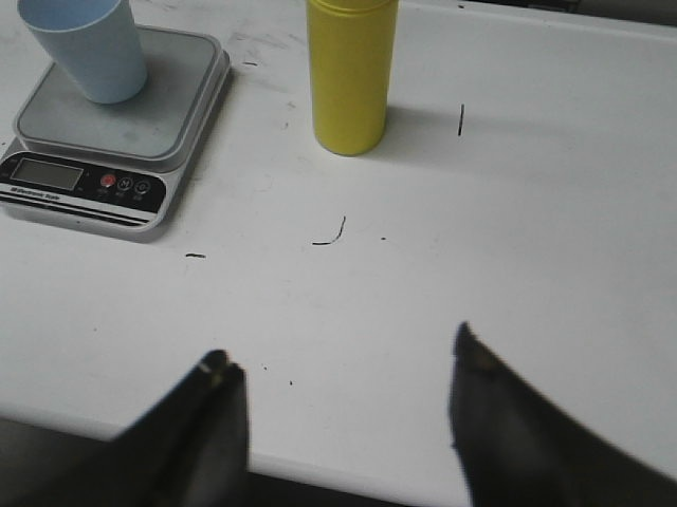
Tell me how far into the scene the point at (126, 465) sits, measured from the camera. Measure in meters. 0.071m
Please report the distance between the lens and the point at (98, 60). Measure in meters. 0.382m
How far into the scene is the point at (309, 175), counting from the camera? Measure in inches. 17.5in
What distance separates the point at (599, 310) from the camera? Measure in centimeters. 38.2cm
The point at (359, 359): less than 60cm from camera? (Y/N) Y
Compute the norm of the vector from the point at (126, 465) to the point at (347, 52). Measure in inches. 12.9in
